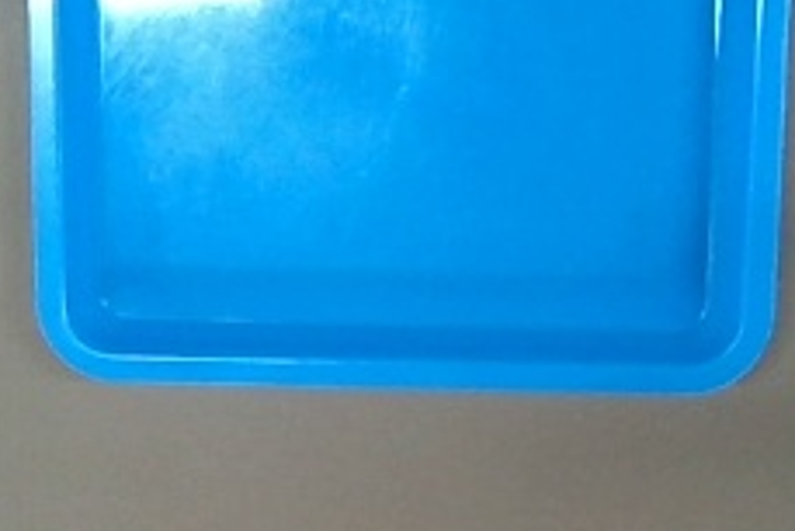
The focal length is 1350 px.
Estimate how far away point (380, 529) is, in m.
0.657
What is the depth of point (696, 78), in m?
0.619
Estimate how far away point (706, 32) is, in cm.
61.6
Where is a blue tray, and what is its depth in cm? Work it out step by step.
Pixel: (407, 64)
Edge pixels: (32, 88), (782, 88)
Span in pixels = 782 - 32 = 750 px
True span ≈ 33.6 cm
Depth = focal length · true span / span in pixels = 1350 · 33.6 / 750 = 60.5 cm
